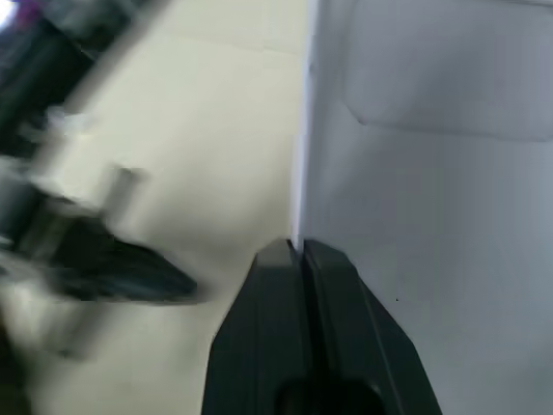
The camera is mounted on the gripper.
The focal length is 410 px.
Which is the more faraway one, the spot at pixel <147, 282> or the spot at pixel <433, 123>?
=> the spot at pixel <147, 282>
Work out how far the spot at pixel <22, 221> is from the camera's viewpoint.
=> 21.9 centimetres
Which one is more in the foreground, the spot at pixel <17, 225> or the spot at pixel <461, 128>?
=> the spot at pixel <461, 128>
